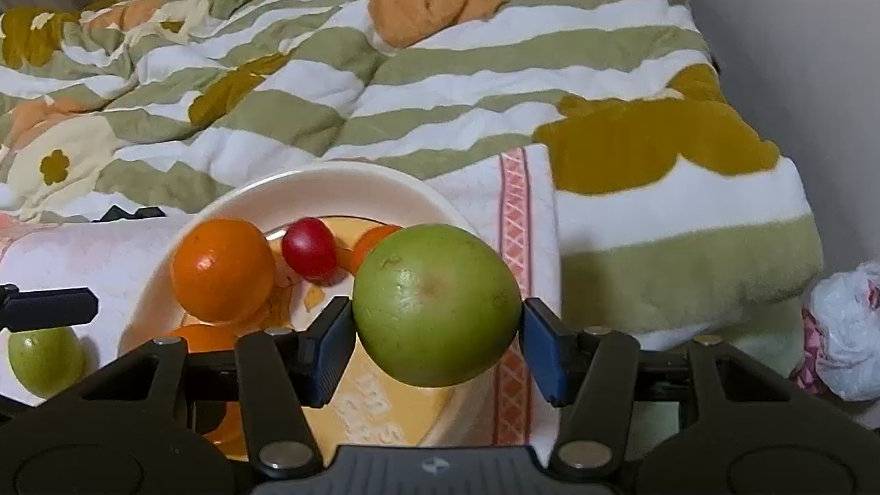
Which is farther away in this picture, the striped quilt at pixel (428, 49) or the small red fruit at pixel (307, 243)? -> The striped quilt sits farther back.
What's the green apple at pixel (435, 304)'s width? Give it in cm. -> That'd be about 4.3 cm.
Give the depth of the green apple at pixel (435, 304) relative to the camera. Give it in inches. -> The camera is 4.8 in from the green apple at pixel (435, 304).
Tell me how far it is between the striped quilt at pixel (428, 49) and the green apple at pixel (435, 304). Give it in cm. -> It comes to 66.8 cm.
